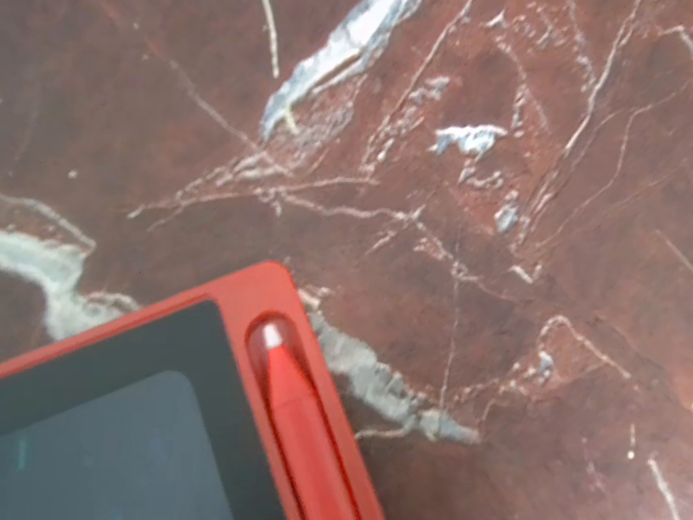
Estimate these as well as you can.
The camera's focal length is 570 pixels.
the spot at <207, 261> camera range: 11.8 centimeters
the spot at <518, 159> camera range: 12.4 centimeters
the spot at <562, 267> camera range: 11.8 centimeters
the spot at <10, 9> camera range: 13.2 centimeters
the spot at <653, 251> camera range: 11.9 centimeters
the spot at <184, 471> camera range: 10.5 centimeters
